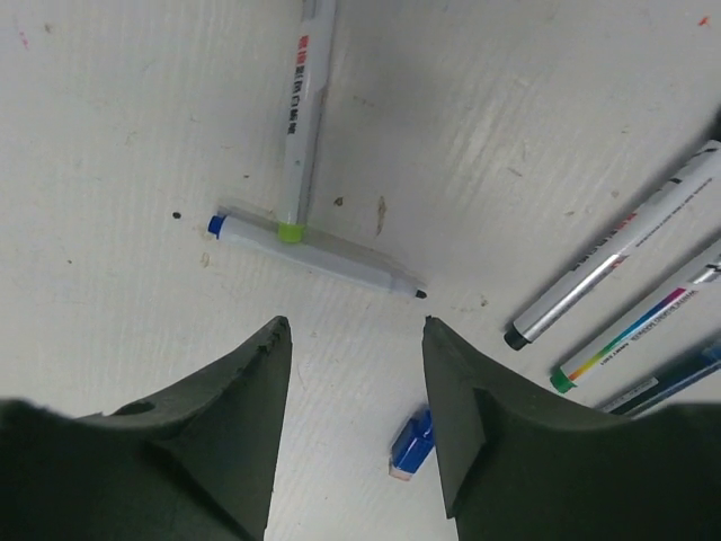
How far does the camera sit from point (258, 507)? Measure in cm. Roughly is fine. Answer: 10 cm, roughly.
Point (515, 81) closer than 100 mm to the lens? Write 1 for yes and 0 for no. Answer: 0
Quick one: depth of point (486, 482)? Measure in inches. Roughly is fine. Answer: Maybe 3 in.
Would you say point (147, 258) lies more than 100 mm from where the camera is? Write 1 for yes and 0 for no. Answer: 1
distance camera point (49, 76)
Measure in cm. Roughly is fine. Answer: 15 cm from the camera.
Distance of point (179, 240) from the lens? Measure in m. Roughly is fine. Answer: About 0.17 m.
